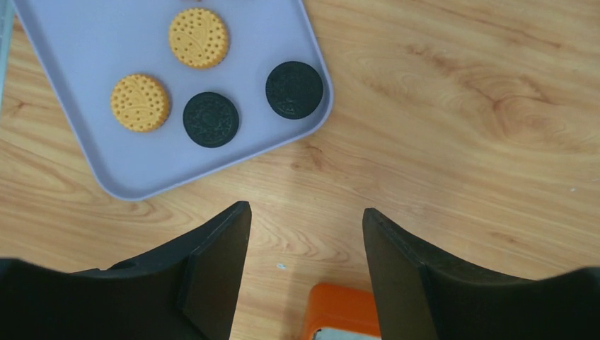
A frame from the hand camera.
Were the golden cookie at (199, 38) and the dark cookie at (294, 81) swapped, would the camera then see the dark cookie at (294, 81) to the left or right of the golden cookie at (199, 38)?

left

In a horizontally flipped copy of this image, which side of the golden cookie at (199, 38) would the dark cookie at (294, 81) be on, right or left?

left

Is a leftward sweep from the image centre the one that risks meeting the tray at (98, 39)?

yes

